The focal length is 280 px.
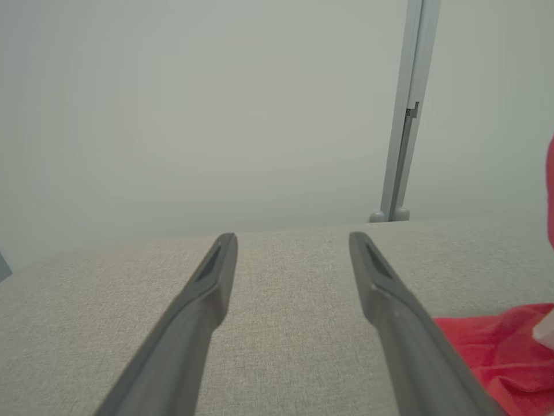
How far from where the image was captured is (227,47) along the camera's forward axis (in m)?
0.548

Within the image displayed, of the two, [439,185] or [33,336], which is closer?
[33,336]

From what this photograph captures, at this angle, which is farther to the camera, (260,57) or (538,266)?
(260,57)

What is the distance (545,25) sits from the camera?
547mm

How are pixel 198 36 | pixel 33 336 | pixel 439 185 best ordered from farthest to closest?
pixel 439 185
pixel 198 36
pixel 33 336

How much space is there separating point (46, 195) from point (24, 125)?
0.489 ft

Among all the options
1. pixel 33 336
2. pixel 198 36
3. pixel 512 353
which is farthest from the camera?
pixel 198 36

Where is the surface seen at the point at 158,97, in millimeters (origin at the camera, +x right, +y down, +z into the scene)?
(-228, -215, 575)

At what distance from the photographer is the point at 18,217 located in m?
0.655

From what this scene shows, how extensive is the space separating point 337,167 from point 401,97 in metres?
0.204

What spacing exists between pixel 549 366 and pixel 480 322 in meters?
0.050

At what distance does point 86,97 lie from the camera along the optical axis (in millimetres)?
566

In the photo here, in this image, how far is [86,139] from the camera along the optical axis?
0.598 meters

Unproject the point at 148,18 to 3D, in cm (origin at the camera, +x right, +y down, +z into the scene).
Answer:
(-22.7, -33.7, 52.2)

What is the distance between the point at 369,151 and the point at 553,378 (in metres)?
0.547

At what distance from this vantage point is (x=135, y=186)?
25.38 inches

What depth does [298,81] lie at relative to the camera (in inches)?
22.70

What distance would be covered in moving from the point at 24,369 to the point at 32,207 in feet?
1.824

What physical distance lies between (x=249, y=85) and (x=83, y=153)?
1.216 feet

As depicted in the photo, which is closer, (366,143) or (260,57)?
(260,57)

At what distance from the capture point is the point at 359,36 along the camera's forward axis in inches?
21.64

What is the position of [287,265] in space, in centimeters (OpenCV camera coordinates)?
(1.3, 6.6, 32.2)

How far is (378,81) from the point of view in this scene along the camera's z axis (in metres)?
0.585
